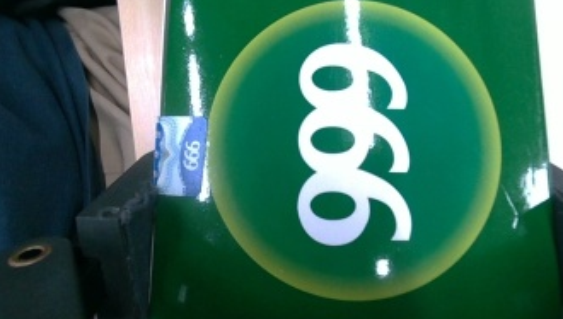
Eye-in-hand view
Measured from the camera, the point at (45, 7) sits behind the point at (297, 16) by 26.9 centimeters.
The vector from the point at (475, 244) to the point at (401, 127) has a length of 2.3 centimeters.
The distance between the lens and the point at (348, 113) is 6.4 centimeters.
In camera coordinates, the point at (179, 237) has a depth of 6.8 centimeters.
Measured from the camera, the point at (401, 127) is 6.3 centimeters away.
